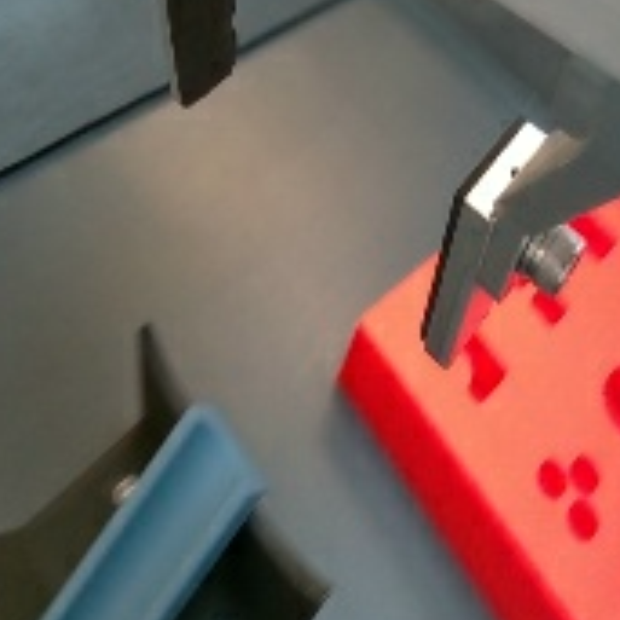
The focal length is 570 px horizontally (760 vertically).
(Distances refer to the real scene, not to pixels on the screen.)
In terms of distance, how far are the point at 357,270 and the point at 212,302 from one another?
10.4 centimetres

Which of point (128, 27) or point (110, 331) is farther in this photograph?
point (128, 27)

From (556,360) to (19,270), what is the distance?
323 mm

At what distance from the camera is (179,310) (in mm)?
351

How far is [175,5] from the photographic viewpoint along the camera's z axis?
0.14 metres

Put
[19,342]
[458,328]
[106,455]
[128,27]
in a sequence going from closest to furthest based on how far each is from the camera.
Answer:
[458,328], [106,455], [19,342], [128,27]

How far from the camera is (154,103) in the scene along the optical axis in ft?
1.39

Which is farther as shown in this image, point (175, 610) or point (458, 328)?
point (175, 610)

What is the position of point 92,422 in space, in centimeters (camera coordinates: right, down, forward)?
(-12.0, 4.7, 30.8)

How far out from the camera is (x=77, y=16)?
38.4 cm

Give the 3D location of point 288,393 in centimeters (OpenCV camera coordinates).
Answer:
(-1.3, 3.8, 34.3)

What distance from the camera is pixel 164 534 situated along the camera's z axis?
240 mm

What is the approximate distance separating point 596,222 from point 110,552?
1.145 ft

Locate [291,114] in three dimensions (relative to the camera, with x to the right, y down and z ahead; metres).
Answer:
(-0.015, -0.118, 0.453)

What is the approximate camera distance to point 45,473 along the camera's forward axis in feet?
0.95

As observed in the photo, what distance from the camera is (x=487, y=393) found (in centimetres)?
33.7

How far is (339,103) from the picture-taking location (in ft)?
1.54

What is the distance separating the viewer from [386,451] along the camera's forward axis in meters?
0.34

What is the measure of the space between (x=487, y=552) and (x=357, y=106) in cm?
28.9

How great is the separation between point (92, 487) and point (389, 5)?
0.44 meters

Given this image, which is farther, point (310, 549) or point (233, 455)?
point (310, 549)

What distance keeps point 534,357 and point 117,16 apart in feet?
1.09

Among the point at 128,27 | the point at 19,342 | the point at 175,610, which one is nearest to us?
the point at 175,610
